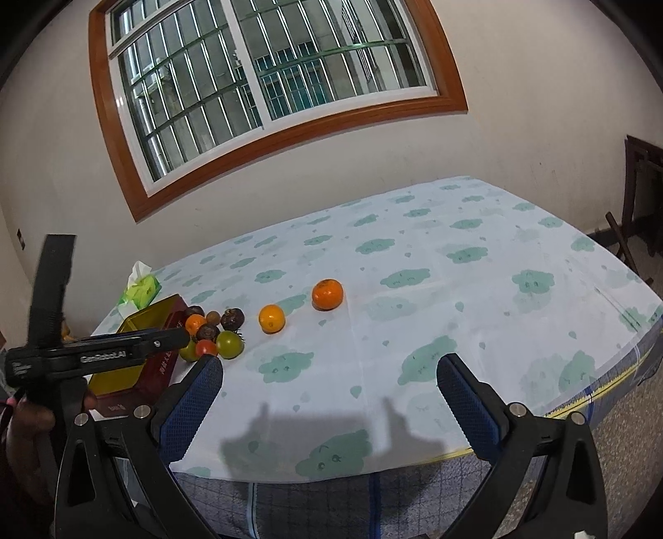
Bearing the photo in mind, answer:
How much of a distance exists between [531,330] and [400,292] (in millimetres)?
175

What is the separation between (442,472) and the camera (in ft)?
0.45

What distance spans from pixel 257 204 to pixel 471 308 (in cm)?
87.0

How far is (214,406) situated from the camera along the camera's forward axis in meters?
0.25

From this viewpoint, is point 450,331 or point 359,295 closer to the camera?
point 450,331

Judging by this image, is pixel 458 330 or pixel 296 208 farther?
pixel 296 208

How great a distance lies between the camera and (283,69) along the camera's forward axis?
2.654 ft

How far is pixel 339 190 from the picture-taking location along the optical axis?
0.90 m

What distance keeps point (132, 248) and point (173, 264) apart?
20.71 inches

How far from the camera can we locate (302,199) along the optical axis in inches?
36.17

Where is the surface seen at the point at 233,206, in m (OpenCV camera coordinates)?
(-0.383, -0.299, 0.936)

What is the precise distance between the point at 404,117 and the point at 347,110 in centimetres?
20.5

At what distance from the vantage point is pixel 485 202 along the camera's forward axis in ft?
1.60

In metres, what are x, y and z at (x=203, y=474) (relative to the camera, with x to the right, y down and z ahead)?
(-0.124, 0.188, 0.174)

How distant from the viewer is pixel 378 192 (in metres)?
0.90

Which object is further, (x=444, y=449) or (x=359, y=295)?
(x=359, y=295)

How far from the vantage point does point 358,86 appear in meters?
0.86
